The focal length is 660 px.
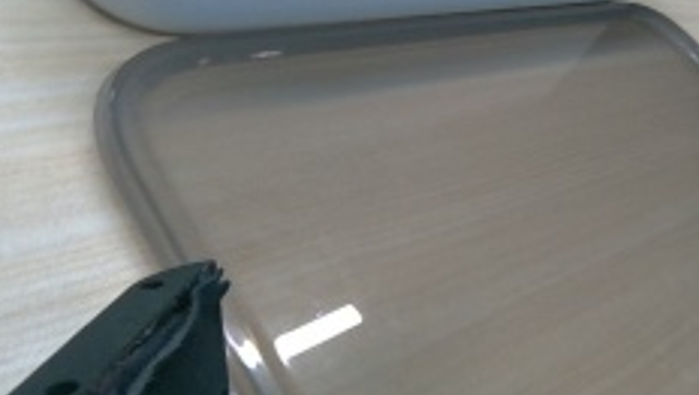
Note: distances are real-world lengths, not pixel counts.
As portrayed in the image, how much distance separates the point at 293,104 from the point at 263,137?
0.061 feet

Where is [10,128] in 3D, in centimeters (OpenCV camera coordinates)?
(-7.8, -1.6, 16.2)

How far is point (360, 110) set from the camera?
8.43 inches

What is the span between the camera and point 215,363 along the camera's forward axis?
9.3cm

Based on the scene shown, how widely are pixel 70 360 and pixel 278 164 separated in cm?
11.9

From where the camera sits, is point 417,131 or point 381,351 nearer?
point 381,351

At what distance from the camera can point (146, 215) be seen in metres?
0.161

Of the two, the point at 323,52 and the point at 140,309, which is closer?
the point at 140,309

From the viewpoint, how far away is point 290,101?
20.4 cm

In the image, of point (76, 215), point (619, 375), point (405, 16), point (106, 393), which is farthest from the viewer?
point (405, 16)

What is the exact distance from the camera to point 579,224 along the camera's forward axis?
0.222 meters

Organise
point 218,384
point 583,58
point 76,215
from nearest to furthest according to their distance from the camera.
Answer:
point 218,384
point 76,215
point 583,58

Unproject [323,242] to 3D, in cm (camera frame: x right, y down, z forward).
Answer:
(-0.6, 1.2, 17.5)

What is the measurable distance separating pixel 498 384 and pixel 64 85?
0.443 feet

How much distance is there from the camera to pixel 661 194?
0.255 m

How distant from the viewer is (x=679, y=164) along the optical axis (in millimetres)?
276

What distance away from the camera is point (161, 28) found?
0.197 meters

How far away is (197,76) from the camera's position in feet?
0.640

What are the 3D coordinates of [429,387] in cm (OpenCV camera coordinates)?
(2.0, 4.7, 15.9)

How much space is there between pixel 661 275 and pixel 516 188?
0.063m

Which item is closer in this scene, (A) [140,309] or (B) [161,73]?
(A) [140,309]

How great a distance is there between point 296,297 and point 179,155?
1.91 inches

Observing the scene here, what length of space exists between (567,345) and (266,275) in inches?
3.57
